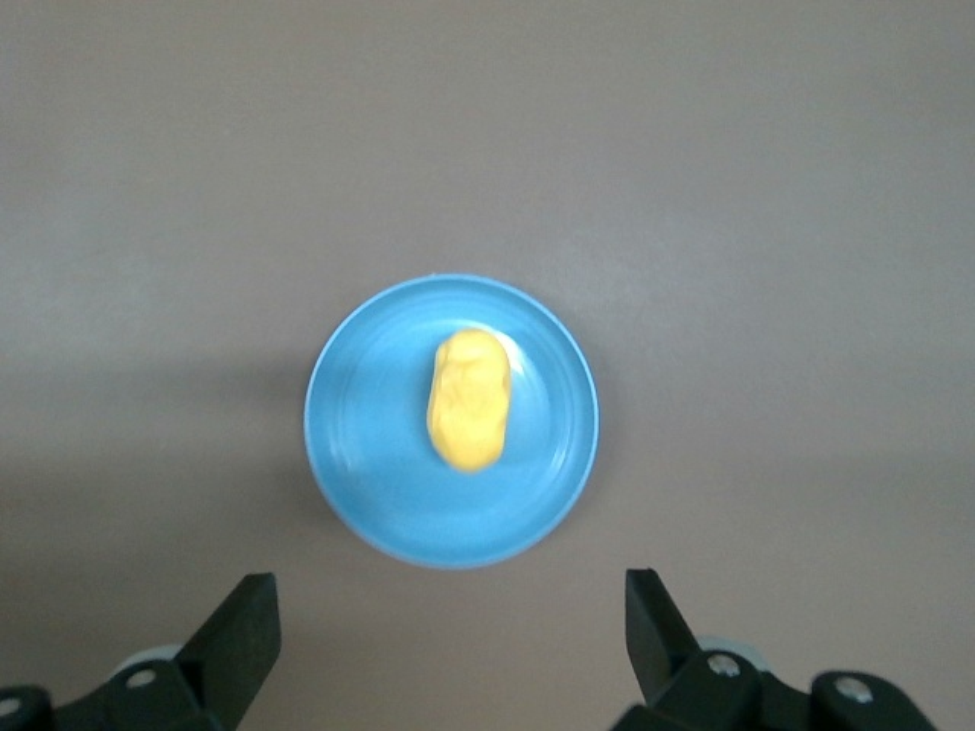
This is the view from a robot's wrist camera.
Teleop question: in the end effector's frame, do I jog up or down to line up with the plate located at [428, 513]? down
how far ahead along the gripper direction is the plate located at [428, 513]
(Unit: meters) 0.249
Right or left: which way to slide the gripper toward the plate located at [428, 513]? left
